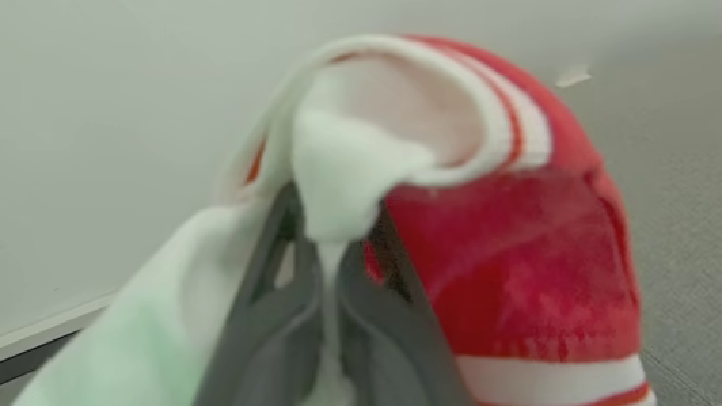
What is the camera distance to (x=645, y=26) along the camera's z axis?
4.041 ft

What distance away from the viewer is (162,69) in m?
0.668

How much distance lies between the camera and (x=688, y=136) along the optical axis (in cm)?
64.0

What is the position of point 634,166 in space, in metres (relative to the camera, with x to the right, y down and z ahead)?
(0.243, -0.034, 0.604)

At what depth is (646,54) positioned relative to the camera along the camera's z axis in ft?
4.246

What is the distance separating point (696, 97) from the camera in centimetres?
70.1

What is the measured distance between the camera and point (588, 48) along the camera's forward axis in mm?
1149

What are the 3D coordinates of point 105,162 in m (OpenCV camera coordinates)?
(-0.273, -0.044, 0.689)

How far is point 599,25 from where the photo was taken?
3.702 ft

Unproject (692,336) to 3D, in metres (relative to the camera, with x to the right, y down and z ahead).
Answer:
(0.234, 0.093, 0.491)

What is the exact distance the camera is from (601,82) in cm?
73.9

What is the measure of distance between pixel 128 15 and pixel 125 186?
20.1 cm

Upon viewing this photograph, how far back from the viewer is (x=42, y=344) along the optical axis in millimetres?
759
